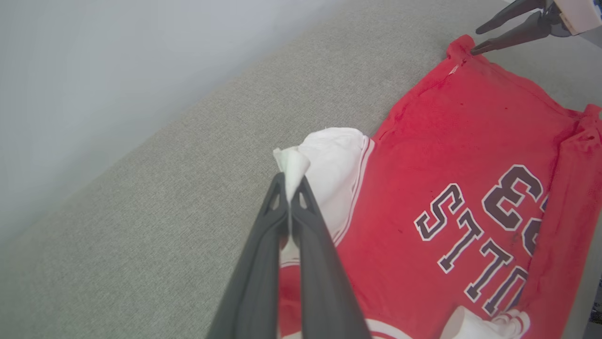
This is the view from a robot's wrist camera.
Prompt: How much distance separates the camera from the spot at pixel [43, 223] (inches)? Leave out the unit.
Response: 10.6

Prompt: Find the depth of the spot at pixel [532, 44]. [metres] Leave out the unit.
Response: 0.363

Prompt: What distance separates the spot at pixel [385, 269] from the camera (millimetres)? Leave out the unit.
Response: 214

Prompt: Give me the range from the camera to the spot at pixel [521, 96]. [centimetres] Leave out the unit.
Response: 30.7

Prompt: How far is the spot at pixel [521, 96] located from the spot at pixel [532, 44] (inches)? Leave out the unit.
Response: 5.6

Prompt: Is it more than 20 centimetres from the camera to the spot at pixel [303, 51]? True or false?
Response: true

